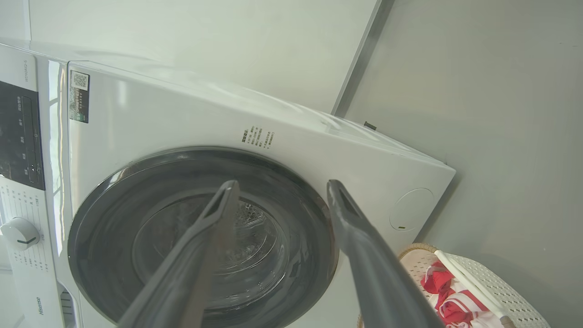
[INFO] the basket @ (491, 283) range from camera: 0.32 m
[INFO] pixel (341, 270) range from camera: 0.53 m
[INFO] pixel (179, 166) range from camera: 0.36 m
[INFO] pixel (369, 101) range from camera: 0.97 m
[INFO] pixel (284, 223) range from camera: 0.44 m
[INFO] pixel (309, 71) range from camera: 0.96 m
